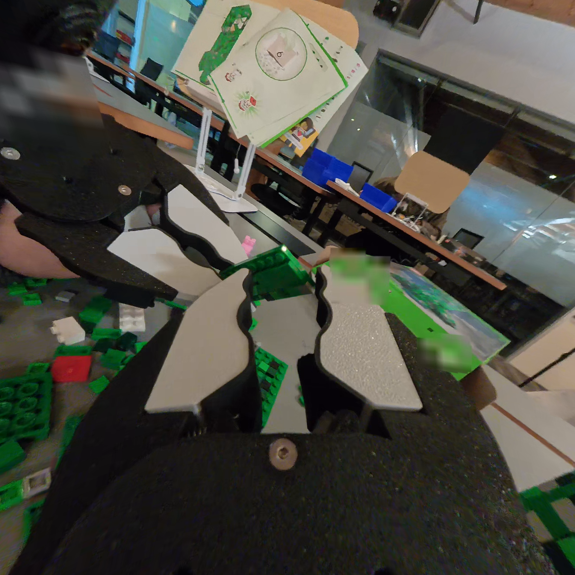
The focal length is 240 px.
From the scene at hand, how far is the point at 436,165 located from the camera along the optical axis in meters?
1.339

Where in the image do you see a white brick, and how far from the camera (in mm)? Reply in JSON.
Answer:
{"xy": [68, 330], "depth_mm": 149}

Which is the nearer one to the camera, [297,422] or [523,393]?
[297,422]

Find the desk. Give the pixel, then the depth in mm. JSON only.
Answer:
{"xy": [281, 326], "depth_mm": 271}

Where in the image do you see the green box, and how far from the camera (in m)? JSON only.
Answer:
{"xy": [435, 314], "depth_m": 0.325}

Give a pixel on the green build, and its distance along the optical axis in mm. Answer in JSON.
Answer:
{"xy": [277, 273], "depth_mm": 137}

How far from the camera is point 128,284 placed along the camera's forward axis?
0.123 m

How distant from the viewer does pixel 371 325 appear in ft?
0.286

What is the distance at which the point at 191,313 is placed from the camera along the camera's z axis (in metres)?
0.093

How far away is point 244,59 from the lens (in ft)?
1.294

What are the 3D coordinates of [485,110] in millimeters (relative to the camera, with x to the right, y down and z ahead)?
(2401, -2151, 2929)

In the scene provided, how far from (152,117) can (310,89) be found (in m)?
0.544

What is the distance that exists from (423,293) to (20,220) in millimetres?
442

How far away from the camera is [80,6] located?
71 mm

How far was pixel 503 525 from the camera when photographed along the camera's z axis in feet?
0.143

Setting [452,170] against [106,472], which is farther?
[452,170]

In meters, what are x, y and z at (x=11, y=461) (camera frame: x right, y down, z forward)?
(-0.112, 0.071, 0.098)

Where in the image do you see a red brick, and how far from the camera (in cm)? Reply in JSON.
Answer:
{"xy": [71, 368], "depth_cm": 13.8}

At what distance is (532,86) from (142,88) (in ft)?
13.697

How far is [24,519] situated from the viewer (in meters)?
0.092

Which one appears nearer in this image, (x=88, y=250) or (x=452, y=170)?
(x=88, y=250)
